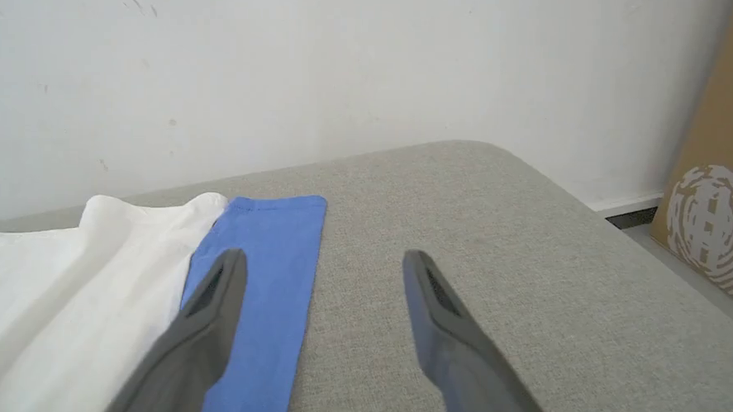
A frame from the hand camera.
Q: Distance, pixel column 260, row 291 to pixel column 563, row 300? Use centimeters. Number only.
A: 21.8
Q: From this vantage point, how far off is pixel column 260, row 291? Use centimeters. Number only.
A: 30.5
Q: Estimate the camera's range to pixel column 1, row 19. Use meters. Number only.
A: 0.454
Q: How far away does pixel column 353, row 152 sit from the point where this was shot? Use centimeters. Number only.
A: 67.5
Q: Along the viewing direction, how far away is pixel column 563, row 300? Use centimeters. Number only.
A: 29.9
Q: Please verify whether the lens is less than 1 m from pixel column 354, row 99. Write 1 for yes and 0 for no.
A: 1
